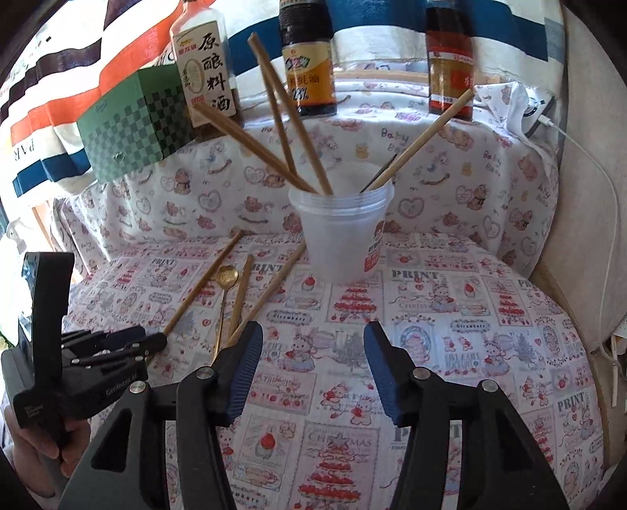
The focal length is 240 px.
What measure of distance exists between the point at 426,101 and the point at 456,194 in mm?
154

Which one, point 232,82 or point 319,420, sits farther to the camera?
point 232,82

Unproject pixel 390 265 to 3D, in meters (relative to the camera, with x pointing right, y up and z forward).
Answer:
(0.087, -0.001, 0.264)

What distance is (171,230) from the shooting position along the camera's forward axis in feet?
1.12

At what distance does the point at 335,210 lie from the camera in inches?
7.21

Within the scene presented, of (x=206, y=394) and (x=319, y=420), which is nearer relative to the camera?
(x=206, y=394)

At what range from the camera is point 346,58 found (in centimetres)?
18.6

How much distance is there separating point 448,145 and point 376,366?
0.822 ft

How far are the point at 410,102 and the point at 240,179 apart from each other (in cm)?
26.9

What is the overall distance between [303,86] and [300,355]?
28.5cm

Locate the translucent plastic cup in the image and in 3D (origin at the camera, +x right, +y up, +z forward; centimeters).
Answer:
(342, 232), at (2.4, 2.7, 19.8)

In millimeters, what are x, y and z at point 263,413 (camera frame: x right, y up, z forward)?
(-38, -113, 155)

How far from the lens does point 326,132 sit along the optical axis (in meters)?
0.23

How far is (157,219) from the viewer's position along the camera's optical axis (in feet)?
1.06

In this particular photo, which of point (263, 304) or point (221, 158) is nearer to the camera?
point (263, 304)

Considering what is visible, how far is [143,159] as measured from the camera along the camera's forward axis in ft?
0.79

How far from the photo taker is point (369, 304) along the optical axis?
22.6 centimetres

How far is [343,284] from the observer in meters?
0.25
